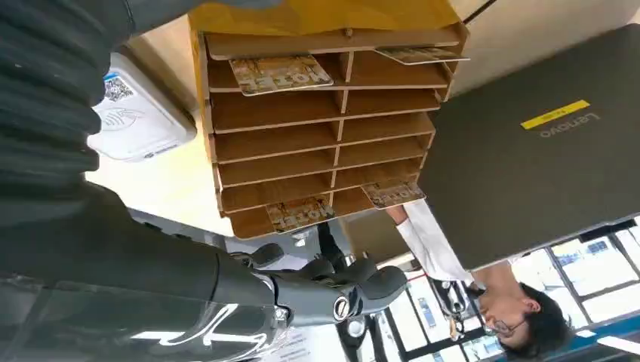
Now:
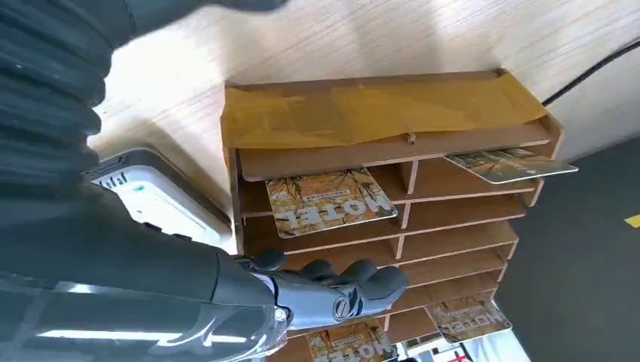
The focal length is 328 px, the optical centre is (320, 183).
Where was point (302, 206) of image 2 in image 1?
[260, 76]
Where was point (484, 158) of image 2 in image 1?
[406, 52]
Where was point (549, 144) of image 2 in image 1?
[459, 45]
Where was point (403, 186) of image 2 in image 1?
[342, 77]
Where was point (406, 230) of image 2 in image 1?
[345, 114]
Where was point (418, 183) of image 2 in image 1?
[354, 73]
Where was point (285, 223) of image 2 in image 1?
[247, 86]
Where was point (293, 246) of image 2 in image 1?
[253, 123]
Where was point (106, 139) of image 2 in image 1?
hidden
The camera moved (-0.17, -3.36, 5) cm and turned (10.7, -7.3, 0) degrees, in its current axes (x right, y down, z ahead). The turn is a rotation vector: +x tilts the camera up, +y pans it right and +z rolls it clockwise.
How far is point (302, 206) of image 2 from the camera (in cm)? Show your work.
In image 1: (260, 76)
Lens distortion: small
Without the rotation = (260, 76) rotated by (-10.7, 7.3, 0) degrees = (304, 142)
Parallax in y = 142 − 206 = -64 px
Pixels from centre = 142 − 183 = -41 px
Depth = (focal length × move down − pixels from centre × move ahead) / parallax = (328 × (-3.36) − (-41) × 5) / (-64) = (-1102.08 − (-205)) / (-64) = -897.08 / (-64) = 14.0 cm
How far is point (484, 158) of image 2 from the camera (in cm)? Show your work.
In image 1: (406, 52)
Lens distortion: small
Without the rotation = (406, 52) rotated by (-10.7, 7.3, 0) degrees = (446, 115)
Parallax in y = 115 − 158 = -43 px
Pixels from centre = 115 − 183 = -68 px
Depth = (focal length × move down − pixels from centre × move ahead) / parallax = (328 × (-3.36) − (-68) × 5) / (-43) = (-1102.08 − (-340)) / (-43) = -762.08 / (-43) = 17.7 cm
